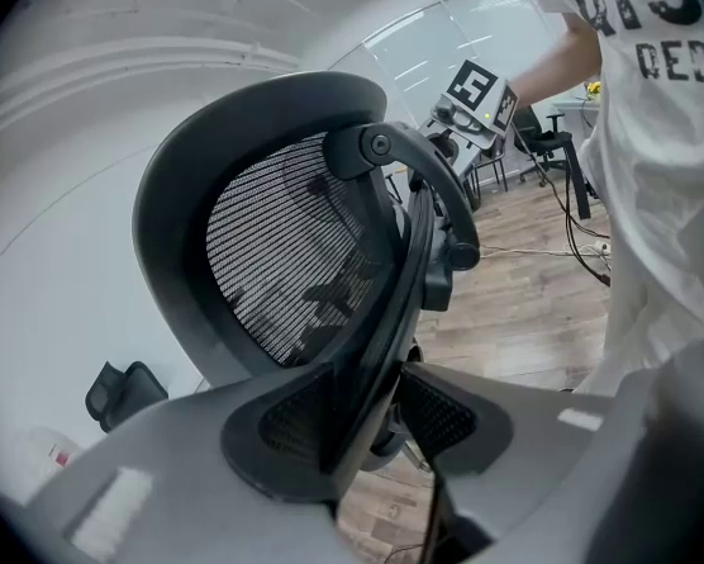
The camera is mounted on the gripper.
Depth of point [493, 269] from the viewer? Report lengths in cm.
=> 112.1
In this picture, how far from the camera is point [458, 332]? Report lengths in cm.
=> 97.7
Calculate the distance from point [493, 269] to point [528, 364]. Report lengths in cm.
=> 70.8
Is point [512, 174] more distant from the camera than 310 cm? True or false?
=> False.
